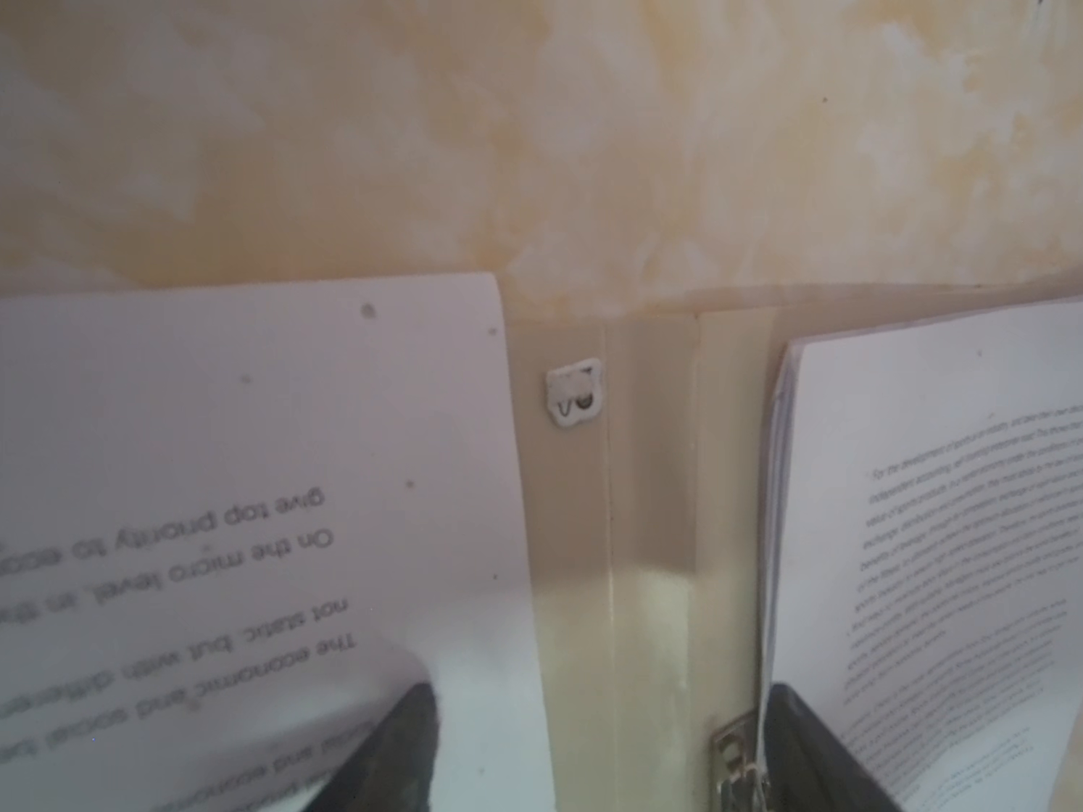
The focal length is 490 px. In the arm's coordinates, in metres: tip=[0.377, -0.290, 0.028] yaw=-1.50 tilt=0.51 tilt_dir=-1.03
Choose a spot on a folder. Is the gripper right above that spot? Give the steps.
Folder: at (652, 452)
Going straight down, the gripper lands at: (564, 667)
Gap right in the picture ~ 0.022 m
Gap up in the picture ~ 0.044 m
Picture right, in the arm's axes = (cos(yaw), sin(yaw)) = (cos(-1.50), sin(-1.50)) = (0.071, -0.997)
Picture up, in the arm's axes = (-sin(yaw), cos(yaw)) = (0.997, 0.071)
Move = gap right * picture right + gap up * picture up = 0.022 * (0.071, -0.997) + 0.044 * (0.997, 0.071) = (0.045, -0.019) m
Target = tip + move = (0.377, -0.290) + (0.045, -0.019) = (0.422, -0.309) m
Length of the move = sqrt(0.045**2 + (-0.019)**2) = 0.049 m
Lined up (within 0.02 m)? 0.049 >= 0.02, so no
